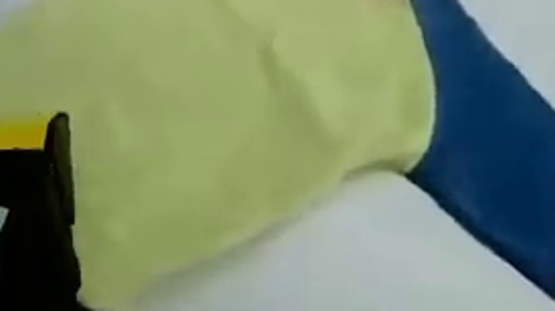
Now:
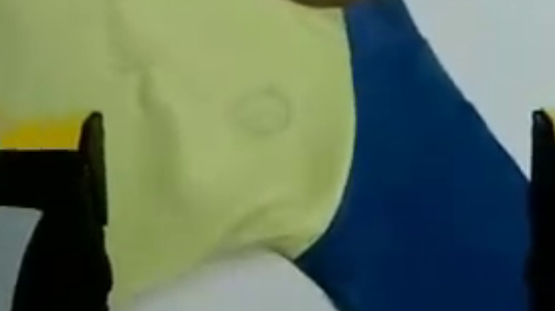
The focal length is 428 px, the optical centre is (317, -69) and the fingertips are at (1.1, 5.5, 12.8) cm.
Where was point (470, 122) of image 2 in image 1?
[516, 78]
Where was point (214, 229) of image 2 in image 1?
[344, 155]
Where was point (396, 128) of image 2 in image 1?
[463, 81]
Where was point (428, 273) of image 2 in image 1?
[503, 182]
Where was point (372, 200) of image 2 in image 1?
[456, 132]
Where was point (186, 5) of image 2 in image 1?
out of view
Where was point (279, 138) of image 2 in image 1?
[378, 89]
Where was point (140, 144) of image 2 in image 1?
[268, 100]
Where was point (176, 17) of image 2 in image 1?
[279, 4]
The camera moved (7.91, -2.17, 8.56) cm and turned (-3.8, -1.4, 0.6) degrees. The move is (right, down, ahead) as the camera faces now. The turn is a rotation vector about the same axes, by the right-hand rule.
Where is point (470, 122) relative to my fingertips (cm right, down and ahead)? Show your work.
Match in image 1: (516, 78)
Lens distortion: large, but it has little effect on this depth
Without the rotation = (516, 78) rotated by (3.8, 1.4, -0.6) degrees = (526, 46)
Disparity in y = 46 - 122 = -76 px
Pixels from centre = 46 - (-69) = 115 px
Depth = (focal length * move down - pixels from centre * move ahead) / disparity = (428 * (-2.17) - 115 * 8.56) / (-76) = (-928.76 - 984.4) / (-76) = -1913.16 / (-76) = 25.2 cm
Right of the camera ≈ 10.2 cm
Down from the camera ≈ 12.7 cm
Offset = (right, down, depth) - fingertips = (10.2, 12.7, 25.2) - (1.1, 5.5, 12.8) = (9.1, 7.2, 12.4) cm
If I closed now, would that point be between the fingertips? no
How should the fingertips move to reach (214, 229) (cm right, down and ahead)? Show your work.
Match in image 1: (344, 155)
Lens distortion: too large to triangulate
Estimated depth ≈ 17.6 cm
Right of the camera ≈ -5.2 cm
Down from the camera ≈ 15.2 cm
Offset = (right, down, depth) - fingertips = (-5.2, 15.2, 17.6) - (1.1, 5.5, 12.8) = (-6.3, 9.7, 4.8) cm
If I closed now, would that point be between the fingertips? no
